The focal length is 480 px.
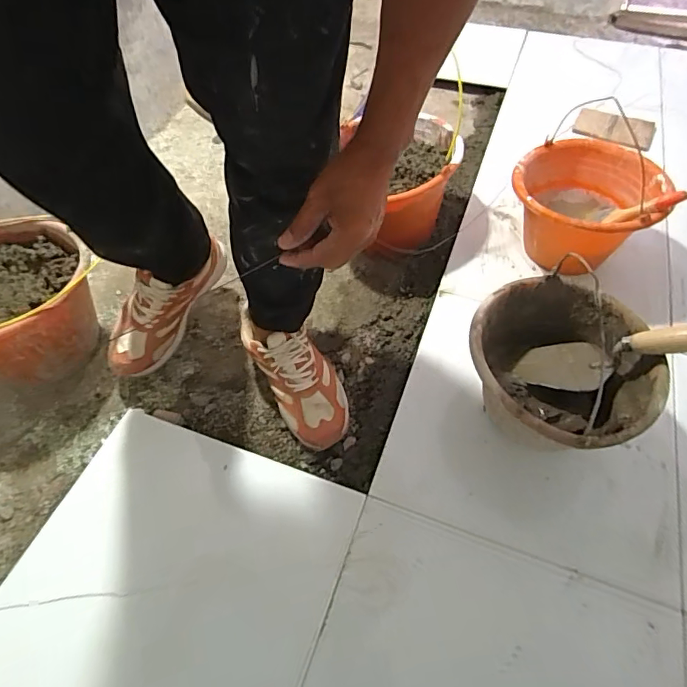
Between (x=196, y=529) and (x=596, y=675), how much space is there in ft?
1.708

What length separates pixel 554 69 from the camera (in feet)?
4.795

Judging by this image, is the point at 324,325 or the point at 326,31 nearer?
the point at 326,31

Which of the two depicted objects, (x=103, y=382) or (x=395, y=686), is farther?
(x=103, y=382)

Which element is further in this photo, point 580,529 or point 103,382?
point 103,382

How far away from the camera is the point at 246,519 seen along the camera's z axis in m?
0.697

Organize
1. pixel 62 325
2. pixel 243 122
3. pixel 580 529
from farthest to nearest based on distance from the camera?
1. pixel 62 325
2. pixel 580 529
3. pixel 243 122

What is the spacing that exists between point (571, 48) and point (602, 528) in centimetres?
152.1

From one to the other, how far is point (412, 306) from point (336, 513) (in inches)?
16.13

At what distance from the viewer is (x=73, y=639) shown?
1.991 feet

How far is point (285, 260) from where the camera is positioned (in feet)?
1.646

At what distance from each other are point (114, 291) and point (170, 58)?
70.8 centimetres

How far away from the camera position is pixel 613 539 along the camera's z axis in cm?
65.7

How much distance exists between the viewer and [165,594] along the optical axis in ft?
2.128

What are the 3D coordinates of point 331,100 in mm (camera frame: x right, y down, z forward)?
(-12, -245, 468)

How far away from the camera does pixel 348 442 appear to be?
0.771 metres

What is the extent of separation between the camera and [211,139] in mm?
1260

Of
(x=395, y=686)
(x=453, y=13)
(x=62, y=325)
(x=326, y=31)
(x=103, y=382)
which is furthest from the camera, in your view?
(x=103, y=382)

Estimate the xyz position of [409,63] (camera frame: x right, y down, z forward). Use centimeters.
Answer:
(5.8, -24.3, 40.1)

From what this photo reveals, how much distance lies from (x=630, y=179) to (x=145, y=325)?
2.928ft

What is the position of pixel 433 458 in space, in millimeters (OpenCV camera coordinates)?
(147, 183, 797)

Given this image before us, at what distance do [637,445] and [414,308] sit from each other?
41.7cm

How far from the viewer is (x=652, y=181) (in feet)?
2.708
